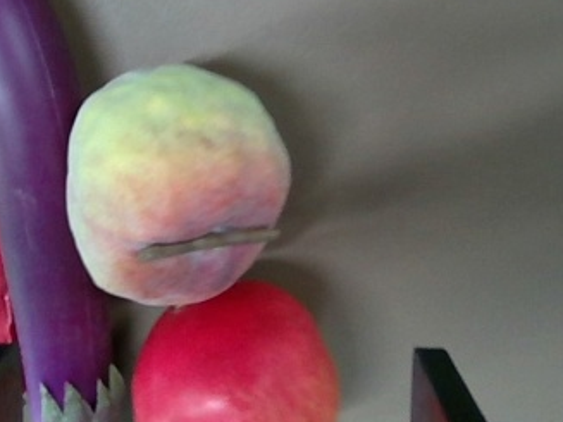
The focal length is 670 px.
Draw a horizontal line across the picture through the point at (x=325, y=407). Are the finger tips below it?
No
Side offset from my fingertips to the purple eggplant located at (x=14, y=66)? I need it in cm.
Left: 7.5 centimeters
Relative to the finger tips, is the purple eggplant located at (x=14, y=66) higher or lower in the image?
Higher
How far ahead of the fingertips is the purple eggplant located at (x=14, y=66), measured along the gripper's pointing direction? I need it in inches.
~3.0 inches
